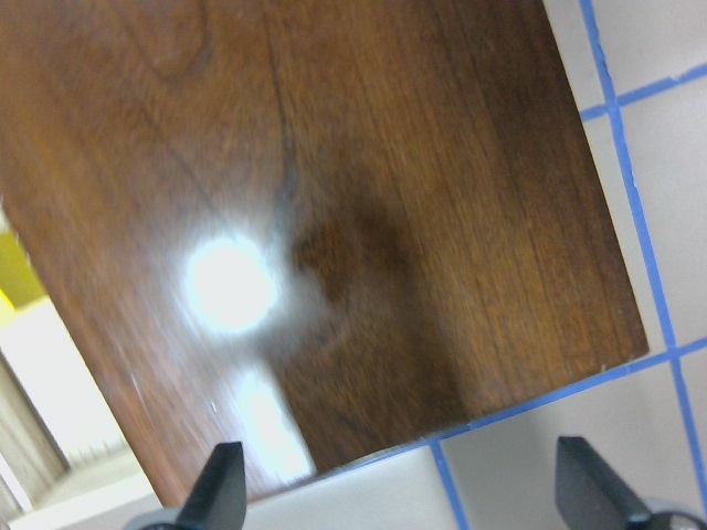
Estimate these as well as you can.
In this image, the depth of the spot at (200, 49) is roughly 0.219 m.
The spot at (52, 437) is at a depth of 0.350 m.
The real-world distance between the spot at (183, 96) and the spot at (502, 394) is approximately 0.205 m.
